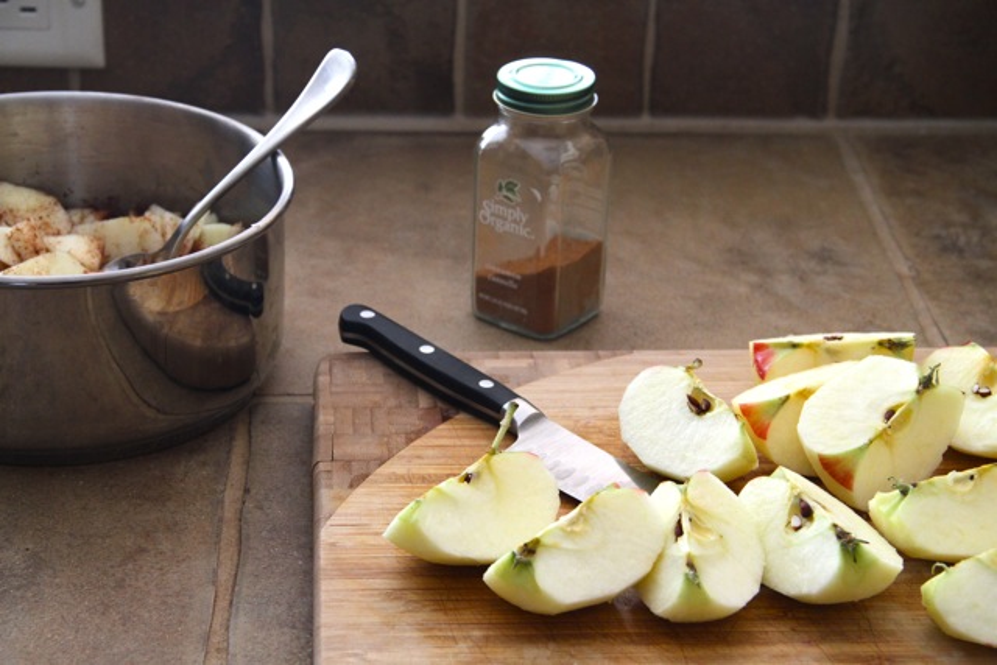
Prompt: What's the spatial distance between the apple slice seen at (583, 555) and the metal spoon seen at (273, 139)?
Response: 234 millimetres.

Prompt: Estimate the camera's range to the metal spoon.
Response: 945 millimetres.

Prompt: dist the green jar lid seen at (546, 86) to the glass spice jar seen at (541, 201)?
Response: 50 millimetres.

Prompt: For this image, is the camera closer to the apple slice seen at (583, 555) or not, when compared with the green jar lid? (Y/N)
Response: Y.

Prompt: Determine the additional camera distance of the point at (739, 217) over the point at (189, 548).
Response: 265 millimetres.

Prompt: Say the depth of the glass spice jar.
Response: 985 millimetres.

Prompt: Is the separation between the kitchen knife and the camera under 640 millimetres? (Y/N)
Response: N.

